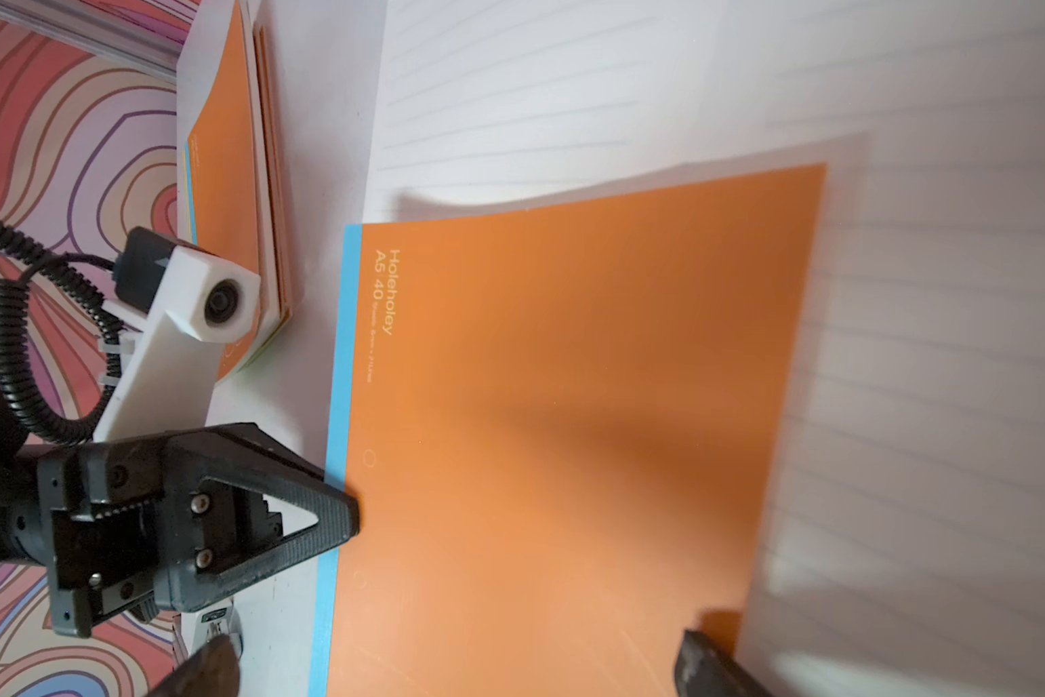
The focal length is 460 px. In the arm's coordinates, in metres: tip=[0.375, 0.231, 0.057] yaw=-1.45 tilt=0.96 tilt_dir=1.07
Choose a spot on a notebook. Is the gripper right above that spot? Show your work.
Notebook: at (937, 628)
Where the gripper would land: (579, 611)
Error right in the picture ≈ 0.066 m
Error up in the picture ≈ 0.016 m (as if seen from straight overhead; perspective puts the point's pixel below the landing spot)
Picture right, in the arm's axes = (cos(yaw), sin(yaw)) = (cos(-1.45), sin(-1.45)) = (0.121, -0.993)
Picture up, in the arm's axes = (-sin(yaw), cos(yaw)) = (0.993, 0.121)
Move = error right × picture right + error up × picture up = 0.066 × (0.121, -0.993) + 0.016 × (0.993, 0.121) = (0.024, -0.064) m
Goal = tip + move = (0.375, 0.231) + (0.024, -0.064) = (0.399, 0.167) m
Length of the move = √(0.024² + (-0.064)²) = 0.068 m
Lined up (within 0.02 m)? 0.068 ≥ 0.02, so no
